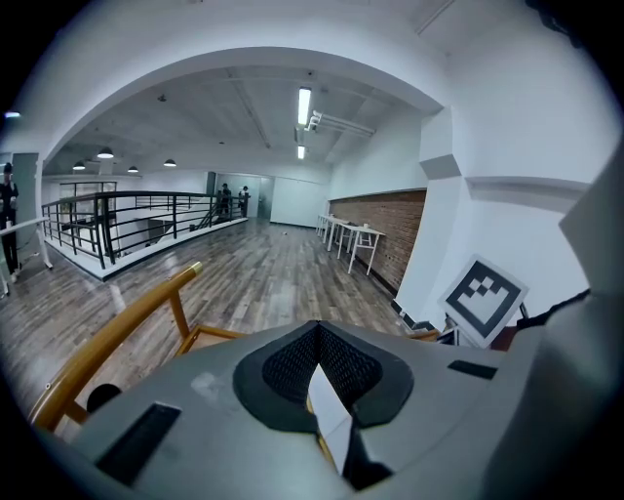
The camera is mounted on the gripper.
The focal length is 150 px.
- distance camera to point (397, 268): 1.91 metres
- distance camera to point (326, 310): 1.44 metres
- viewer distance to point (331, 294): 1.74 metres
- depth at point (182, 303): 1.07 metres
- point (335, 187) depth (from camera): 5.03 metres
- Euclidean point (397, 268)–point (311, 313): 1.36 metres
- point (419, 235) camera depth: 1.34 metres
